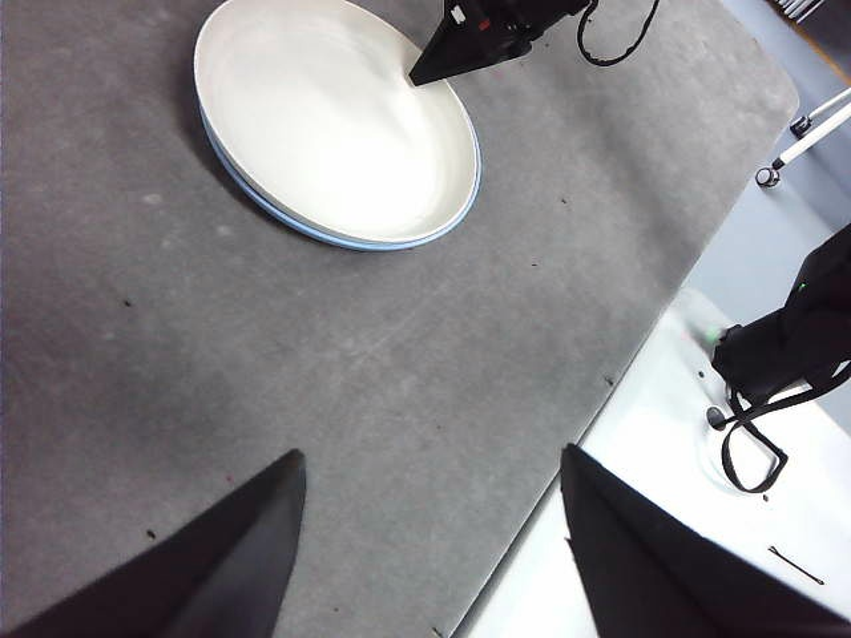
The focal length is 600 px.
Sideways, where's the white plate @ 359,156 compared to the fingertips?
left: 5.6 centimeters
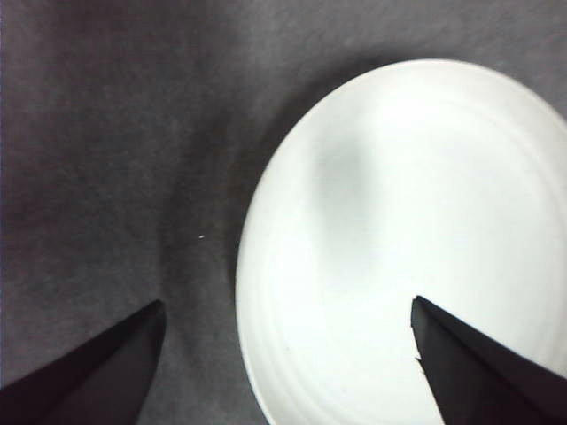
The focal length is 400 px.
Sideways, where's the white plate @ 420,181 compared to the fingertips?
right: 6.7 centimeters
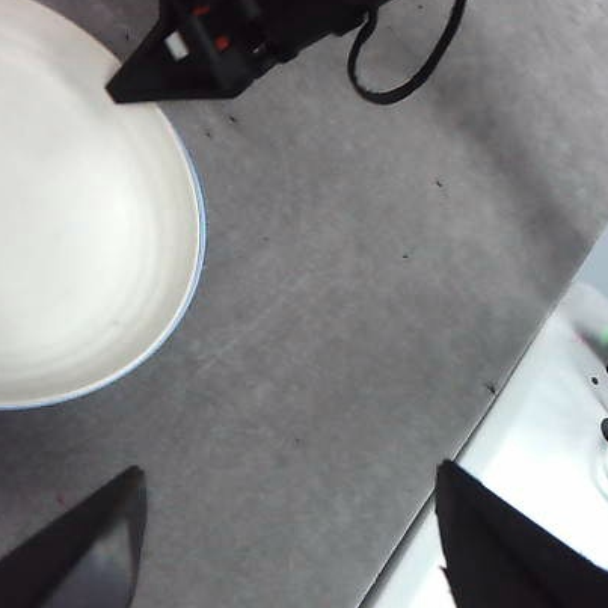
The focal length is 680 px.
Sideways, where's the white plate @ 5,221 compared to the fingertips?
left: 13.4 centimeters
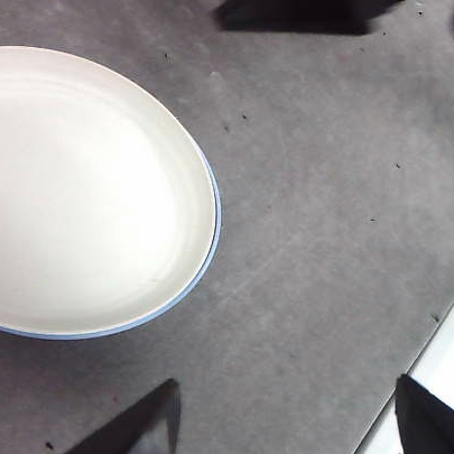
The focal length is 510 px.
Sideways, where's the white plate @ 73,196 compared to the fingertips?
left: 13.3 centimeters
